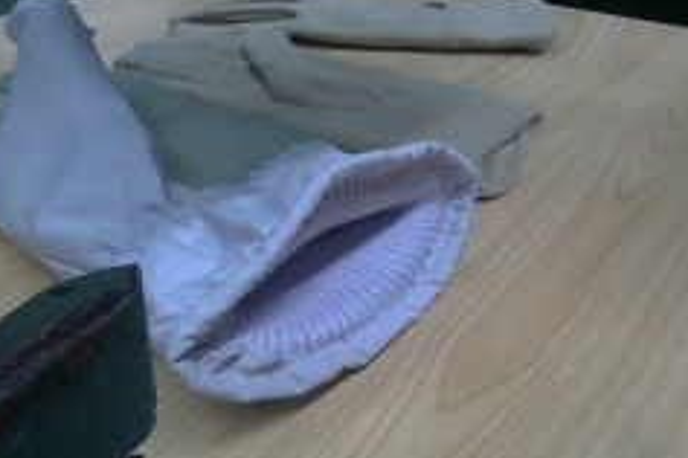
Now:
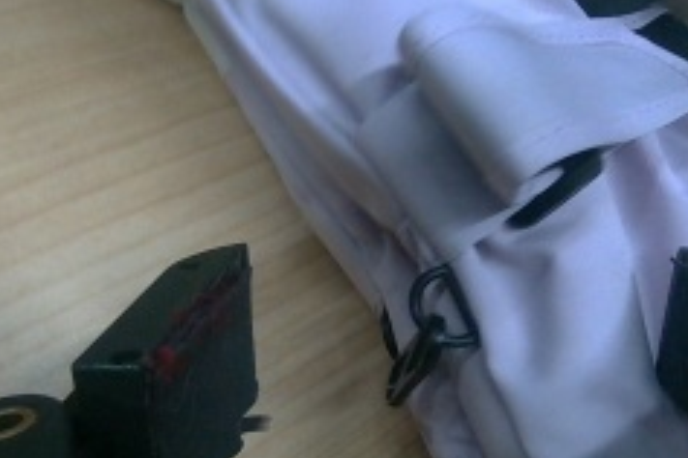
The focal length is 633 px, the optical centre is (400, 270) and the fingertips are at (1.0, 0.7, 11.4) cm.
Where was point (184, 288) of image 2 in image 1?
[40, 320]
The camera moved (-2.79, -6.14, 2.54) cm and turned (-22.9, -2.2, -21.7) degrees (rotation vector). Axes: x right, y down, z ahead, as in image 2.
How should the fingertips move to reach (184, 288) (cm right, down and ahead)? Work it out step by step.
In image 1: (40, 320)
Lens distortion: small
With the camera's turn undone = (40, 320) rotated by (22.9, 2.2, 21.7) degrees = (97, -80)
Disparity in y = -80 − 288 = -368 px
Pixels from centre = -80 − 270 = -350 px
Depth = (focal length × move down − pixels from centre × move ahead) ÷ disparity = (633 × (-6.14) − (-350) × 2.54) ÷ (-368) = (-3886.62 − (-889)) ÷ (-368) = -2997.62 ÷ (-368) = 8.1 cm
Right of the camera = (x − centre x) × depth ÷ focal length = (184 − 400) × 8.1 ÷ 633 = -2.8 cm
Down from the camera = (y − centre y) × depth ÷ focal length = (288 − 270) × 8.1 ÷ 633 = 0.2 cm
Offset = (right, down, depth) − fingertips = (-2.8, 0.2, 8.1) − (1.0, 0.7, 11.4) = (-3.8, -0.5, -3.3) cm
Between the fingers? maybe
